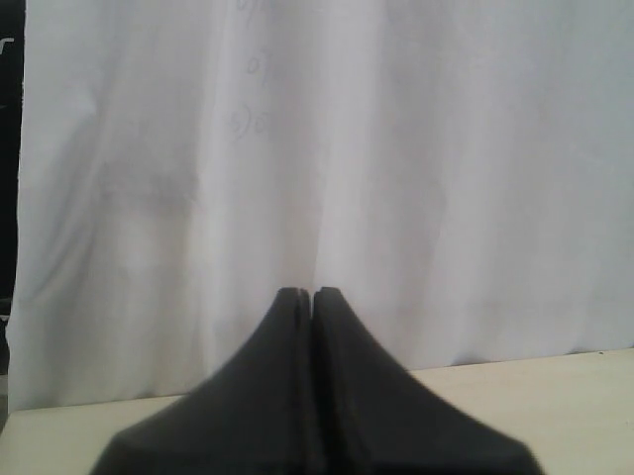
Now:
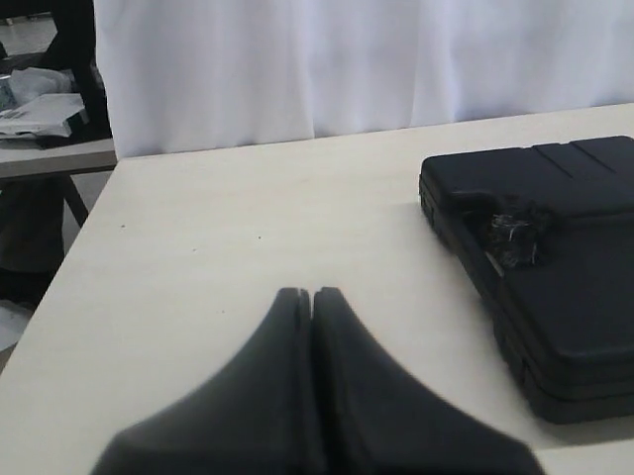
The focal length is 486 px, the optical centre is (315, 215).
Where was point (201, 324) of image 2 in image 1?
out of view
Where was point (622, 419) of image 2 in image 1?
out of view
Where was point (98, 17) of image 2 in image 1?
[15, 293]
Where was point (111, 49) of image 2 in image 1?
[22, 319]
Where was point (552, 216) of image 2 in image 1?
out of view
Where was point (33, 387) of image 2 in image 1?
out of view
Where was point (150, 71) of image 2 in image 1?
[57, 337]
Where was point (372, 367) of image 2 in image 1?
on the gripper
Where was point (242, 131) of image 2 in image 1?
[141, 385]
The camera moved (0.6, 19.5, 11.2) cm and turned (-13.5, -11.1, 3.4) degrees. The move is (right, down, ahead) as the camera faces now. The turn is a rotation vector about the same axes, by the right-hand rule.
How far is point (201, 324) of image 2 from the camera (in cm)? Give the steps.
Match in image 1: out of view, so can't triangulate
Depth by eye ≈ 38.9 cm
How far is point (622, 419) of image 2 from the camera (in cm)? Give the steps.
Match in image 1: out of view, so can't triangulate
Depth by eye ≈ 29.2 cm
